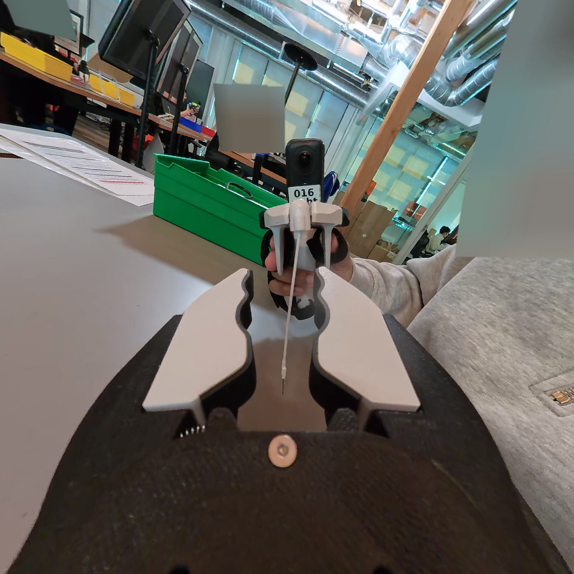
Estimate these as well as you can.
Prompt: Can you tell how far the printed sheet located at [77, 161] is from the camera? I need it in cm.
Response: 50.2 cm

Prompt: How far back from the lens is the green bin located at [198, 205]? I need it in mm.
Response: 416 mm

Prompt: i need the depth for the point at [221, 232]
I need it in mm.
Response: 435 mm

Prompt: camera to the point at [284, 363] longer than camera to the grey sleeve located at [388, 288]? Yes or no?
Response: no

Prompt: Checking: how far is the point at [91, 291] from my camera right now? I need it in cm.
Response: 23.2 cm

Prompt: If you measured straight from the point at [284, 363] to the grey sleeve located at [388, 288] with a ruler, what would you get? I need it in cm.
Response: 22.6 cm

